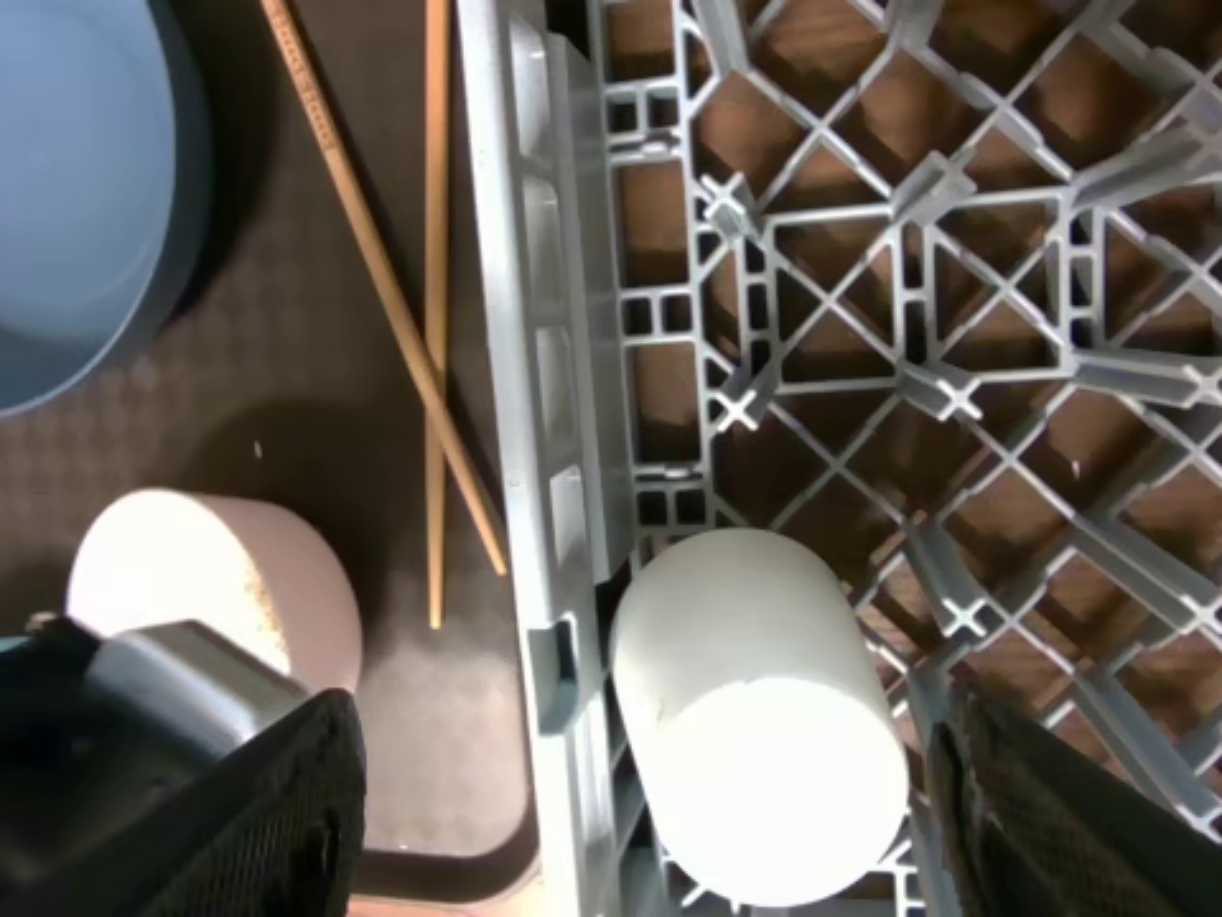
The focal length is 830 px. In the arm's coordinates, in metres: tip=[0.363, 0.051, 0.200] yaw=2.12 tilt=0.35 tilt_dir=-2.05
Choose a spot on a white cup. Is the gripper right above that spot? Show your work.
White cup: pixel (747, 683)
Spot straight below the gripper: (743, 482)
Gap right in the picture ≈ 0.008 m
Gap up in the picture ≈ -0.025 m
Picture right, in the arm's axes = (cos(yaw), sin(yaw)) = (cos(2.12), sin(2.12)) = (-0.522, 0.853)
Picture up, in the arm's axes = (-sin(yaw), cos(yaw)) = (-0.853, -0.522)
Move = gap right * picture right + gap up * picture up = 0.008 * (-0.522, 0.853) + (-0.025) * (-0.853, -0.522) = (0.017, 0.020) m
Goal = tip + move = (0.363, 0.051) + (0.017, 0.020) = (0.380, 0.071) m
Length of the move = sqrt(0.017^2 + 0.020^2) = 0.026 m
Lined up (within 0.02 m)? 0.026 >= 0.02, so no
